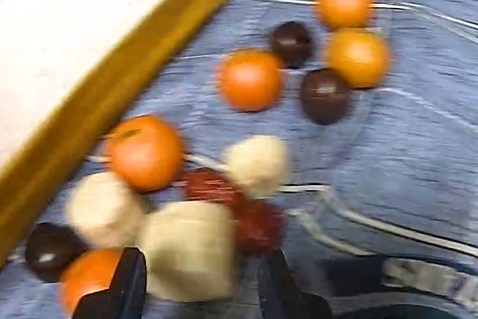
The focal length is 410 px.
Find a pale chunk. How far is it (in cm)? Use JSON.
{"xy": [191, 251], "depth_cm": 14.4}
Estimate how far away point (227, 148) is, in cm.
20.0
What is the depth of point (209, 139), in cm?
20.7
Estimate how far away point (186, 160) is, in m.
0.20
